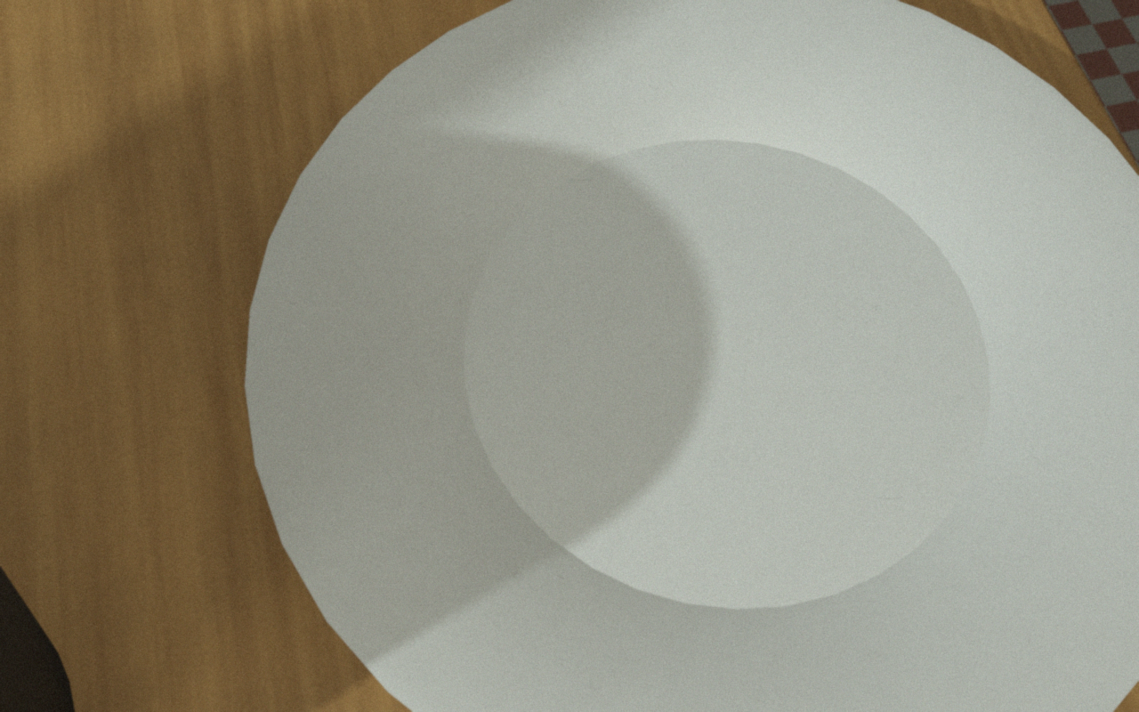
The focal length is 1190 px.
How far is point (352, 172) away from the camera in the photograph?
0.231 metres

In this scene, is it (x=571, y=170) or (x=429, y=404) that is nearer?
(x=429, y=404)

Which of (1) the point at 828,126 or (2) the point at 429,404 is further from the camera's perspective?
(1) the point at 828,126

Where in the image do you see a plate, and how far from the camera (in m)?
(711, 369), 0.224 m

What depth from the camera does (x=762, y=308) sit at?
0.230 meters

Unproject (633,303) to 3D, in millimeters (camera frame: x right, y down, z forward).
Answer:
(12, -10, 230)

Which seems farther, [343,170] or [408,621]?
[343,170]

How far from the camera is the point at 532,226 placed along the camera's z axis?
0.238 metres

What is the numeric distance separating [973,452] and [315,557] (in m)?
0.118

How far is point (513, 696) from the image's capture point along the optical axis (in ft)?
0.613

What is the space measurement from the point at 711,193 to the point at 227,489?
4.34 inches

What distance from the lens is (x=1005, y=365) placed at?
0.223 meters

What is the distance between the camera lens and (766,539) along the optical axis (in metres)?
0.209

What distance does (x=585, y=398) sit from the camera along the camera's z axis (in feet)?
0.724

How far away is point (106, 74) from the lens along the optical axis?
0.260 meters

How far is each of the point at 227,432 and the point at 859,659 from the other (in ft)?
0.391

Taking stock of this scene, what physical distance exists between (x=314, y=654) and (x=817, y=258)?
0.120 meters

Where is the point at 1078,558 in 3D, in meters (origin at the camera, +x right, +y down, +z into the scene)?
(0.085, 0.034, 0.200)
